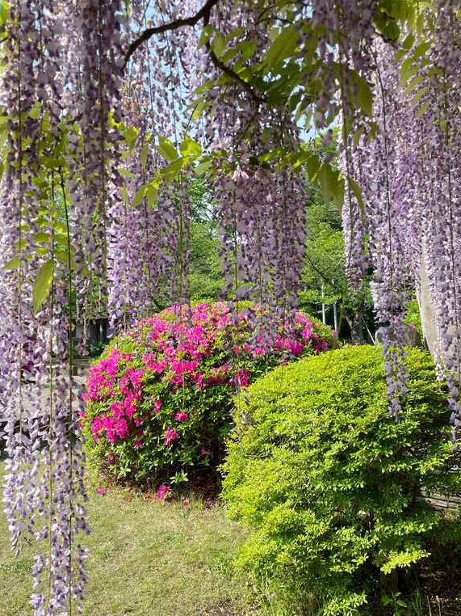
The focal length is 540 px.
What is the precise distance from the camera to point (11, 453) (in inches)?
72.0

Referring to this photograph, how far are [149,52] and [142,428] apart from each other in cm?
368

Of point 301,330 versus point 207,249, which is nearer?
point 301,330

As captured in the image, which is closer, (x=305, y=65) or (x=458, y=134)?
(x=305, y=65)

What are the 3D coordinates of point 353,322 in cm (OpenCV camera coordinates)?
(376, 46, 1654)

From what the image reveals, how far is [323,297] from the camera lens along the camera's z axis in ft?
46.1

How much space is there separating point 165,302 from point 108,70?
235 cm

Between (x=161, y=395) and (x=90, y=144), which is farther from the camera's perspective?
(x=161, y=395)

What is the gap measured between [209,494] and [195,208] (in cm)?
854

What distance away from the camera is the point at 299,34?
1291 millimetres

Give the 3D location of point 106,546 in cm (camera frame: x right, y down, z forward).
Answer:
(-91, 175, 399)

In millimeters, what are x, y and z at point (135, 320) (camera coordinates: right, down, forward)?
(-396, 52, 2242)

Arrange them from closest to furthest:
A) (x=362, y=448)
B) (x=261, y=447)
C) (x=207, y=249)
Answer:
(x=362, y=448) < (x=261, y=447) < (x=207, y=249)

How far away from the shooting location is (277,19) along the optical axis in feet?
5.67

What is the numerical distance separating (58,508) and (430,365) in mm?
2285

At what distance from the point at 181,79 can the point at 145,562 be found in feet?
10.2

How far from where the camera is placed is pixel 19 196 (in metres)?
1.47

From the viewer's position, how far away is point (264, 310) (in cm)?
229

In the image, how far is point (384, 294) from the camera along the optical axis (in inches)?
93.4

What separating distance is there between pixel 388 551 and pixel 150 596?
1.46 meters

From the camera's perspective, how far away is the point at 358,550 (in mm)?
2738

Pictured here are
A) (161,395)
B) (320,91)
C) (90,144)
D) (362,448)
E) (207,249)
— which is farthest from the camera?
(207,249)

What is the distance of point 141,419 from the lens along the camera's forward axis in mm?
4914
